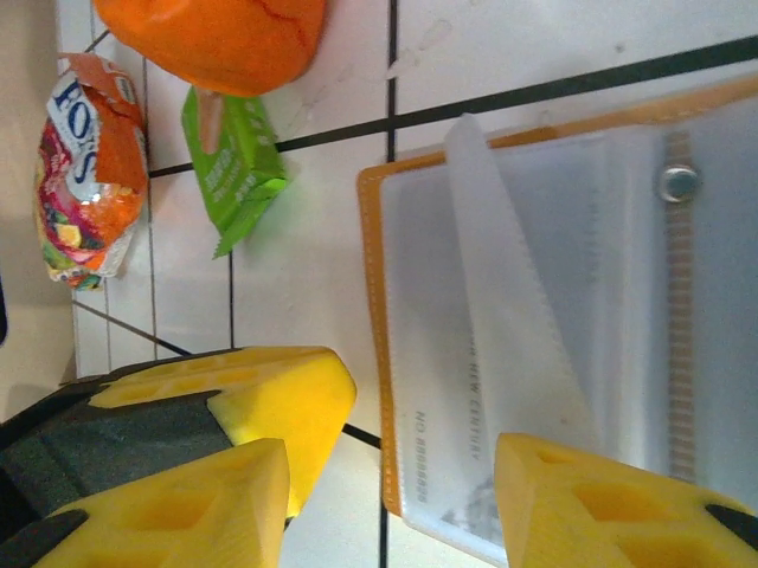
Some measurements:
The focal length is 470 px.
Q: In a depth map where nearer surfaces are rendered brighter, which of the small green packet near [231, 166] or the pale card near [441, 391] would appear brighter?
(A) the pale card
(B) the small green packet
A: A
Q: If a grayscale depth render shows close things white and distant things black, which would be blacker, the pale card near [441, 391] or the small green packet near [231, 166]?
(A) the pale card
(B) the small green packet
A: B
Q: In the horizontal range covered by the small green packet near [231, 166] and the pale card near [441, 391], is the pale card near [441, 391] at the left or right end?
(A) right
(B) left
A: A
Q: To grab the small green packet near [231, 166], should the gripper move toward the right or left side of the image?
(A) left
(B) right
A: A
